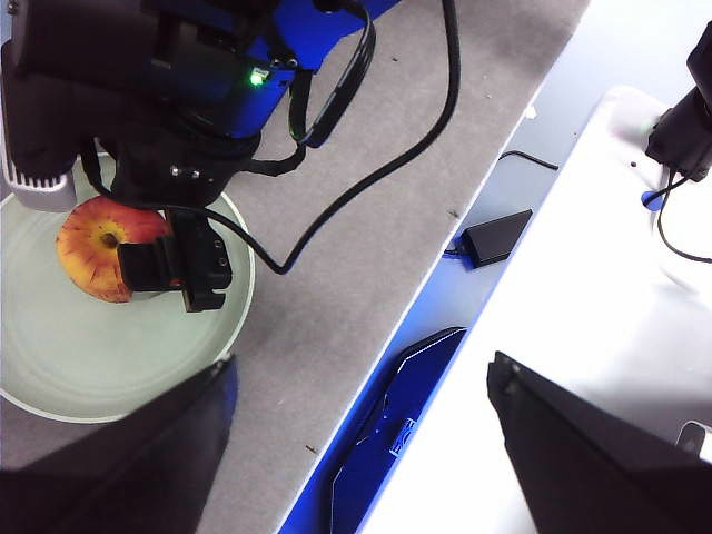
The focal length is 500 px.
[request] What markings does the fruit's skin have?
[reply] Its skin has red streaks over yellow.
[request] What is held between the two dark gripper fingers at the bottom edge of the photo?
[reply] Nothing
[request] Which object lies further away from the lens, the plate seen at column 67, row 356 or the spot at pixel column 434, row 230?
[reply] The spot at pixel column 434, row 230
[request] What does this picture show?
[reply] A black robot arm reaches over an apple on a pale green plate on a grey surface, with a white surface to the right and two dark gripper fingers at the bottom edge.
